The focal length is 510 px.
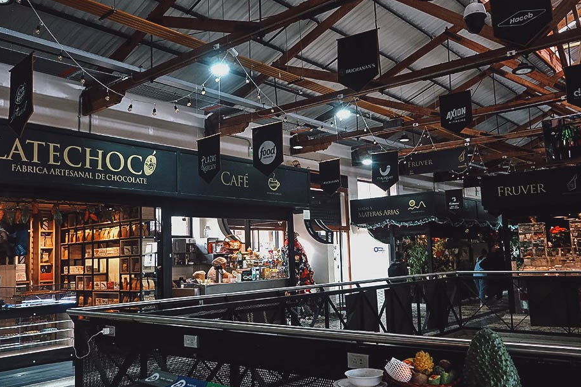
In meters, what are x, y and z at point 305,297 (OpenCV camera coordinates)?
(0.17, 1.15, 5.61)

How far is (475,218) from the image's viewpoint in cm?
1700

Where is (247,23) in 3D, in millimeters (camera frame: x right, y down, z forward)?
(-584, -2266, 6774)

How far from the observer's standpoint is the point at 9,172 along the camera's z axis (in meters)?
6.80

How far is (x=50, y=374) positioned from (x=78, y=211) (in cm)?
442

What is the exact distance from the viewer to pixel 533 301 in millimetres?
9286

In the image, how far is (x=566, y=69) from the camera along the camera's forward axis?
28.7ft

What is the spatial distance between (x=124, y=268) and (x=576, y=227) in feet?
36.4

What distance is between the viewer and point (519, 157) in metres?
20.9

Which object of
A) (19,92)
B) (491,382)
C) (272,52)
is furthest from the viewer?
(272,52)

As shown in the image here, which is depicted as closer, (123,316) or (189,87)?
(123,316)

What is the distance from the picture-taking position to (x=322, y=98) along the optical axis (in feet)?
32.5

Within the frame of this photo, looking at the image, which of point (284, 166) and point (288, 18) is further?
point (284, 166)

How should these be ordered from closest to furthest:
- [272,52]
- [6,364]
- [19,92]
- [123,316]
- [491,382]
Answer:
[491,382], [123,316], [19,92], [6,364], [272,52]

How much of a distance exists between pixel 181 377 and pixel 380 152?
34.1ft

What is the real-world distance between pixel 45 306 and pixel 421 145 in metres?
11.7

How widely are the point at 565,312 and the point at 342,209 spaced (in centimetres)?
895

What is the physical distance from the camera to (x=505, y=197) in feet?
42.2

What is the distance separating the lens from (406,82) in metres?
9.07

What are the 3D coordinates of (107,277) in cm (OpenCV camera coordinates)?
(-372, 171, 1017)

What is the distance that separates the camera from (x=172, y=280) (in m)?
9.41

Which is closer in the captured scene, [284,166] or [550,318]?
[550,318]

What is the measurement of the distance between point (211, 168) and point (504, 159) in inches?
662
